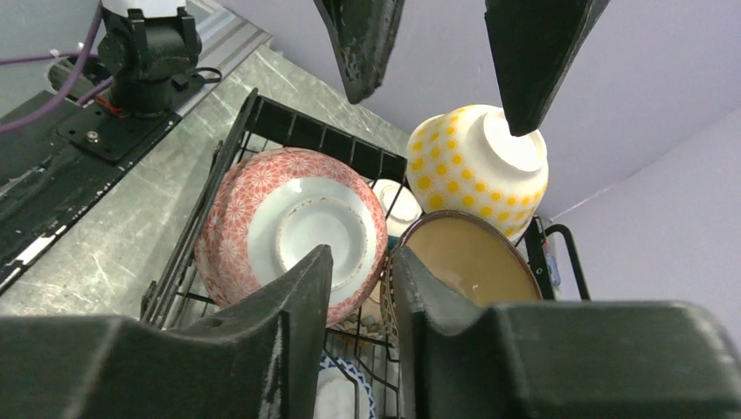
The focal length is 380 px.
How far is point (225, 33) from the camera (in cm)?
64.9
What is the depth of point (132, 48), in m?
0.383
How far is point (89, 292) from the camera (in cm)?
36.3
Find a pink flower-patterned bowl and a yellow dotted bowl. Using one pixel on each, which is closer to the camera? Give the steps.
Pink flower-patterned bowl: pixel (294, 202), depth ≈ 19.0 cm
Yellow dotted bowl: pixel (477, 168), depth ≈ 25.7 cm
Compare the depths: 19.0 < 25.7
Closer to the camera: pink flower-patterned bowl
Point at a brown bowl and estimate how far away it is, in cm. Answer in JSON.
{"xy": [461, 248], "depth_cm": 26.3}
